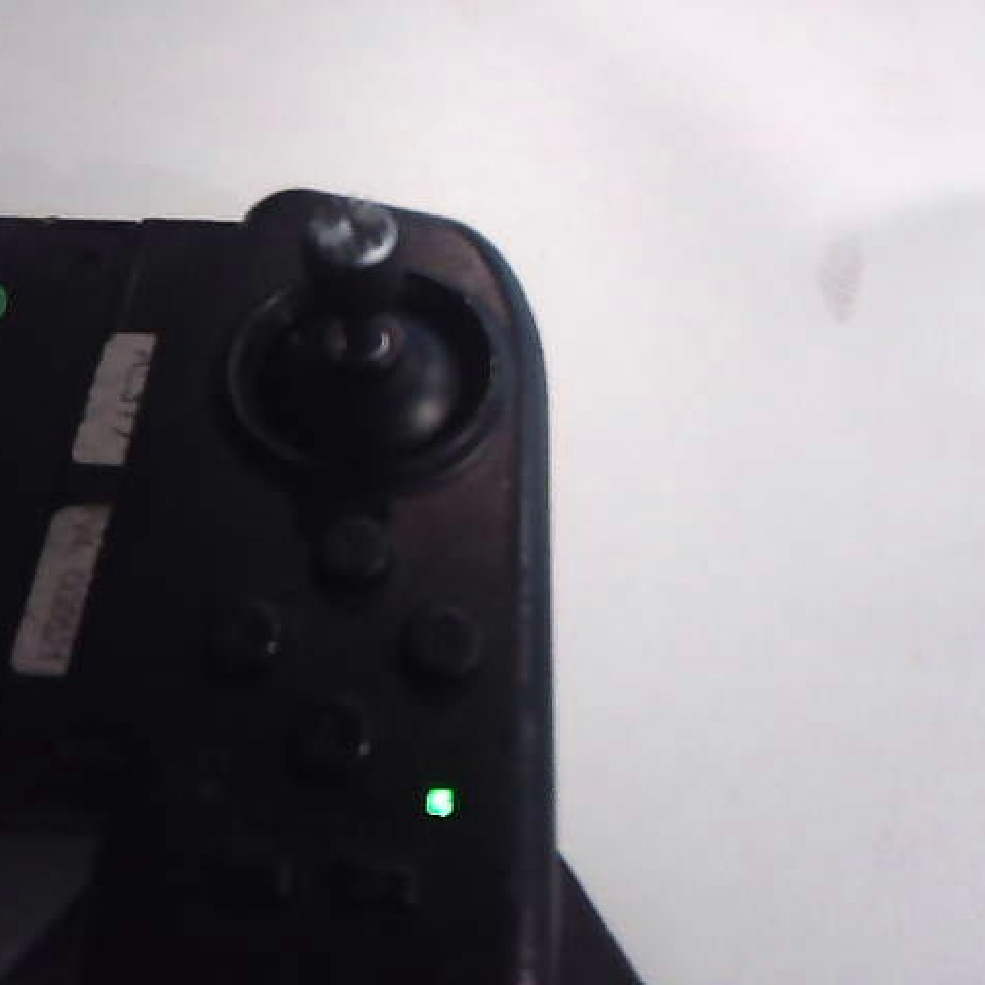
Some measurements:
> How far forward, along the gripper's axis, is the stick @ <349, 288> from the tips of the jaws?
approximately 19 millimeters
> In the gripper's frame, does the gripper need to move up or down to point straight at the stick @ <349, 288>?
up
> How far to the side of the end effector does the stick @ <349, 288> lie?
2 millimeters right
